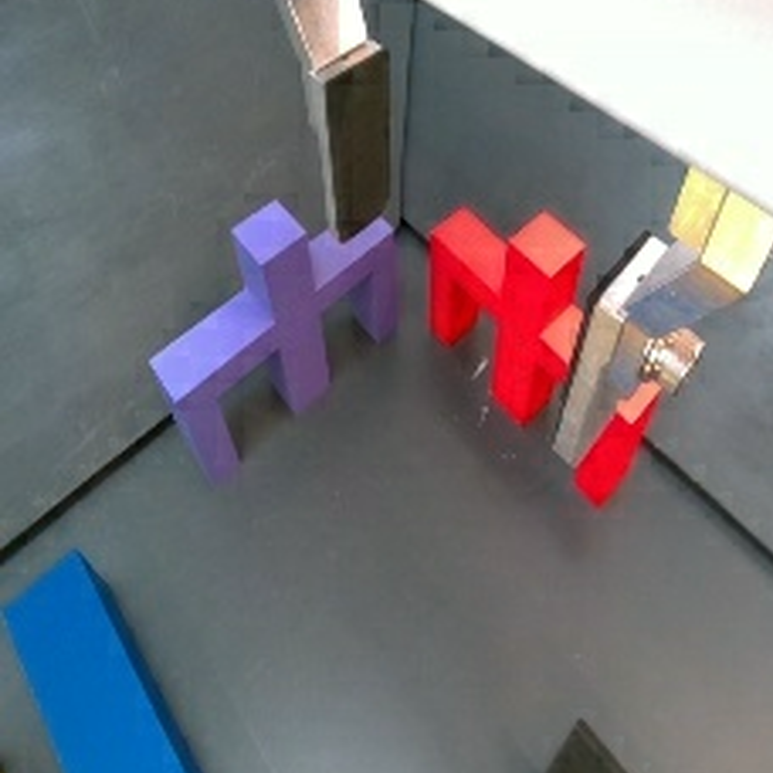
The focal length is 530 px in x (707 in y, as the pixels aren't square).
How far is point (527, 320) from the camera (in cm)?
30.2
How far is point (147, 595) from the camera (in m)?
0.299
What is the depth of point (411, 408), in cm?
35.9
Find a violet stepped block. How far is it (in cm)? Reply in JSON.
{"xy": [289, 279], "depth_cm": 29.7}
